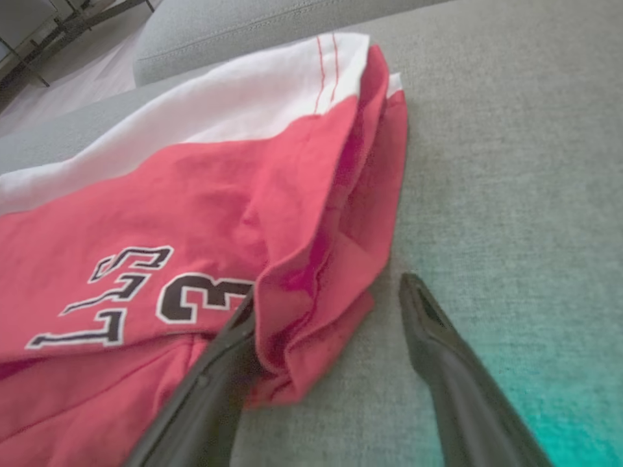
Report the depth value at the surface at [117, 33]. Use m.
1.96 meters

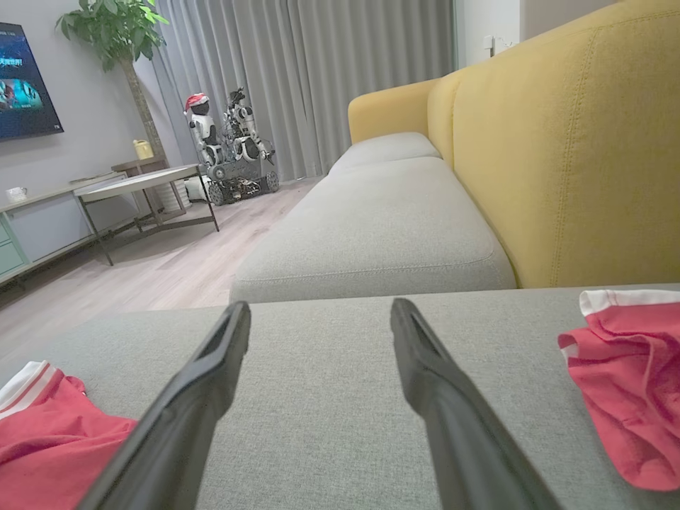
Report the depth value at the surface at [68, 290]. Use m.
1.88 meters

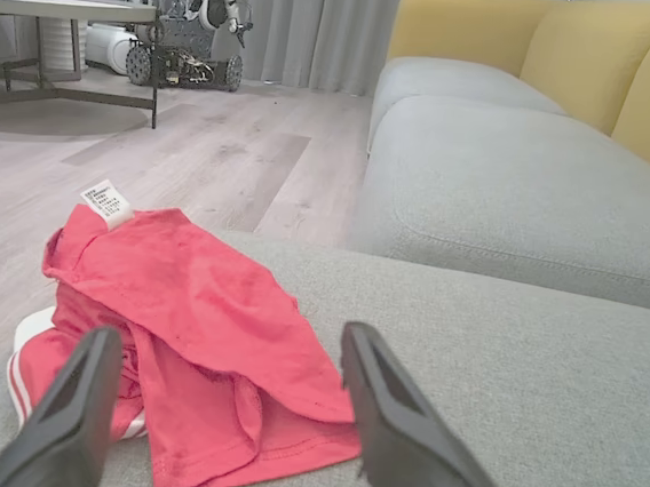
Report the depth value at the garment at [192, 348]. Use m.
0.30 meters

